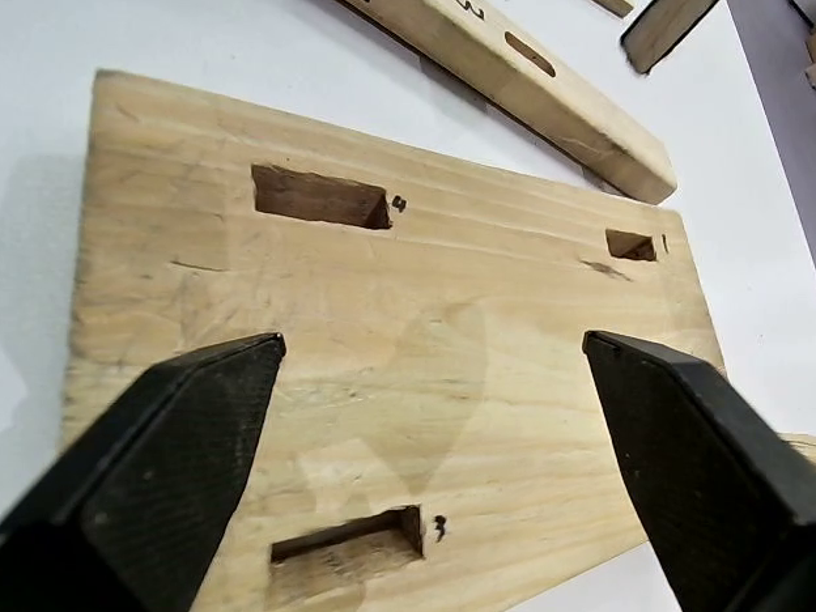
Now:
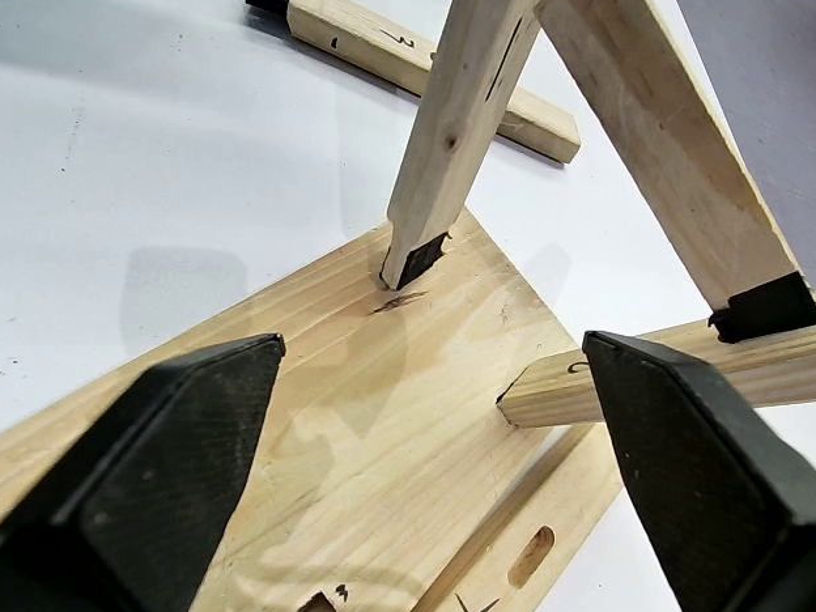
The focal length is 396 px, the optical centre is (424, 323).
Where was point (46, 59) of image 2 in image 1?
out of view
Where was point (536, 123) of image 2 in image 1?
[630, 153]
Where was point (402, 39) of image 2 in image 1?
[468, 5]
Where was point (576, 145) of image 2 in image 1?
[670, 187]
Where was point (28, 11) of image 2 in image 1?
out of view
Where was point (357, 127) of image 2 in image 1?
[394, 132]
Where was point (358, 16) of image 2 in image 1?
out of view
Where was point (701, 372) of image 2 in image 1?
on the gripper
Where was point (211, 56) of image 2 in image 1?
out of view
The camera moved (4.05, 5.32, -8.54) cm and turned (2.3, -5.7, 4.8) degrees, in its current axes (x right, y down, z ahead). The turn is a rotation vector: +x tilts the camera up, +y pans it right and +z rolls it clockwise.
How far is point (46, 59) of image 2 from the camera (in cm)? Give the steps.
Same point in image 1: out of view, so can't triangulate
Estimated depth ≈ 19.3 cm
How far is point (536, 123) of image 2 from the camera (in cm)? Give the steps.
Same point in image 1: (630, 153)
Lens distortion: small
Without the rotation = (630, 153) rotated by (-2.3, 5.7, -4.8) degrees = (663, 144)
Disparity in x = 663 - 536 = 127 px
Pixels from centre = 663 - 424 = 239 px
Depth = (focal length * move right - pixels from centre * move ahead) / disparity = (396 * 4.05 - 239 * (-8.54)) / 127 = (1603.8 - (-2041.06)) / 127 = 3644.86 / 127 = 28.7 cm
